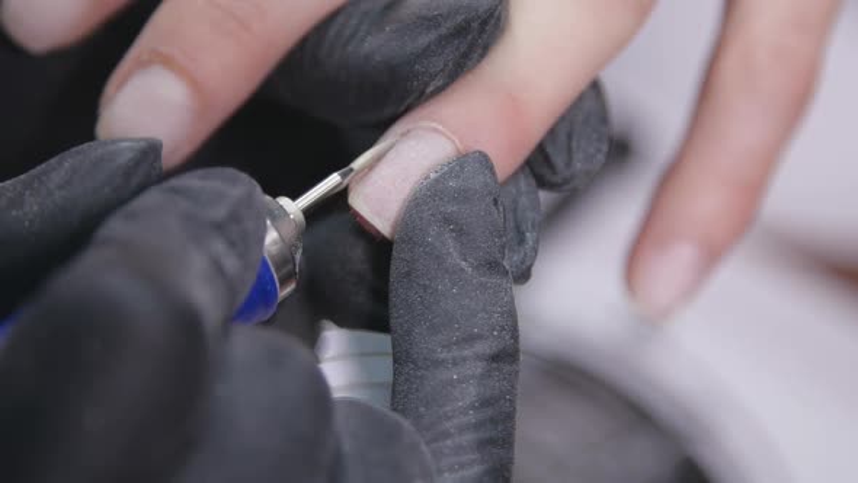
Is it the case that the silver shaft of drill bit lies farther from the camera than the point at [288, 60]?
[A] Yes
[B] No
B
Is the point at [738, 118] at less than 26cm from the camera?
[A] Yes
[B] No
A
Work out how far the point at [274, 387] is from the camera's viewpoint.
[A] 6.4cm
[B] 10.7cm
[C] 3.8cm
B
Checking: how far is the point at [439, 333] from my camera right now?
[A] 3.8cm
[B] 2.1cm
[C] 12.9cm
[D] 7.0cm
C
Distance between the silver shaft of drill bit at [343, 176] and the point at [439, 333] please
(Unit: centimeters)
2.1cm
